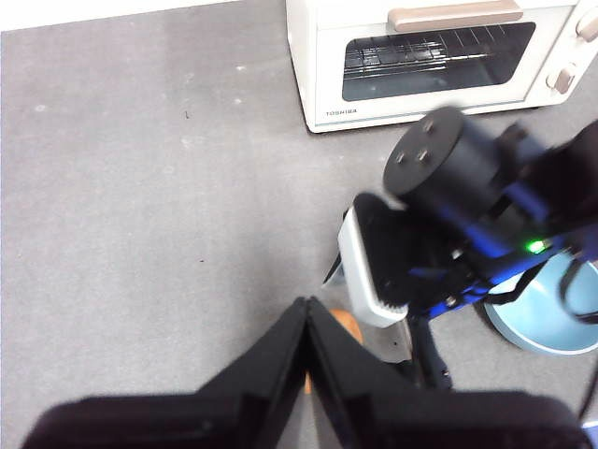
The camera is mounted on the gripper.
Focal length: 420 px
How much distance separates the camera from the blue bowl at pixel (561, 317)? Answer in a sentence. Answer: The range from the camera to the blue bowl at pixel (561, 317) is 0.436 metres.
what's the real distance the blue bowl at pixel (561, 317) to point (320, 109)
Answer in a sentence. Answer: Point (320, 109) lies at a distance from the blue bowl at pixel (561, 317) of about 0.355 metres.
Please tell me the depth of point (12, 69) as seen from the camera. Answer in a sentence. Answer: Point (12, 69) lies at roughly 0.665 metres from the camera.
